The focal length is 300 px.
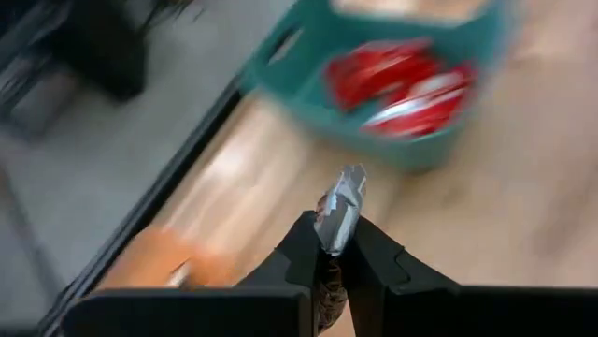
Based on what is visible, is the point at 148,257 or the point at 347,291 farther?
the point at 148,257

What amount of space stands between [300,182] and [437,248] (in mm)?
140

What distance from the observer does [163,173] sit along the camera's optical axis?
1.181 ft

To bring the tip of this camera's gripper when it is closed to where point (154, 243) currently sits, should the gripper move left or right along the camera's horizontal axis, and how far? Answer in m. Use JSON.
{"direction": "left", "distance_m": 0.140}

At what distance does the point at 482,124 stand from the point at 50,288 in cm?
202.1

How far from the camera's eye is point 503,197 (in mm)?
237

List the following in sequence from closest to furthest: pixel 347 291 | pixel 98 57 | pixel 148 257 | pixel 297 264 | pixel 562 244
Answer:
pixel 297 264 → pixel 347 291 → pixel 562 244 → pixel 148 257 → pixel 98 57

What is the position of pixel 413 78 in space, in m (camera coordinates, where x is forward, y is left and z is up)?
(0.293, -0.109, 0.090)

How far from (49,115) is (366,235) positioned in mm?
3153

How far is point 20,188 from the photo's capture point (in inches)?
81.47

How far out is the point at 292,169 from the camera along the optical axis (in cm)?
31.9

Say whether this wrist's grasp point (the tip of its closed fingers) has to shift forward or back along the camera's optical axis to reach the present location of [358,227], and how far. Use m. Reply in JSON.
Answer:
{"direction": "back", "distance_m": 0.021}

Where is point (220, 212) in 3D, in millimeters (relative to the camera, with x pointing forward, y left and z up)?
(328, 87, -44)

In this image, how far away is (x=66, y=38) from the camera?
5.814 feet

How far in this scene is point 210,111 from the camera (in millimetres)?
382

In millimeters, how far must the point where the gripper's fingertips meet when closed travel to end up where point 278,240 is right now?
188

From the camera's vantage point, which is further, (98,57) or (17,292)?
(98,57)

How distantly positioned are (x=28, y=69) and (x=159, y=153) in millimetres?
2031

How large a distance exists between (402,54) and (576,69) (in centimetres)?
14.7

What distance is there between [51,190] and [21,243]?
1.141 feet

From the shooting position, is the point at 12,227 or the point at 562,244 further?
the point at 12,227

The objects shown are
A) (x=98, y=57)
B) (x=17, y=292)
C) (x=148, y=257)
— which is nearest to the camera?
(x=148, y=257)

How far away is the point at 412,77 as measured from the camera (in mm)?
293

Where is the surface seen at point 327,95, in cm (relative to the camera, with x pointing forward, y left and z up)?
(34.4, -2.9, 8.6)

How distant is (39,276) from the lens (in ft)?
5.247

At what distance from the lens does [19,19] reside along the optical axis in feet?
6.519

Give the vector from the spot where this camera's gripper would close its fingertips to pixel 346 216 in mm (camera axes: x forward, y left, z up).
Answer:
(-24, -2, 6)
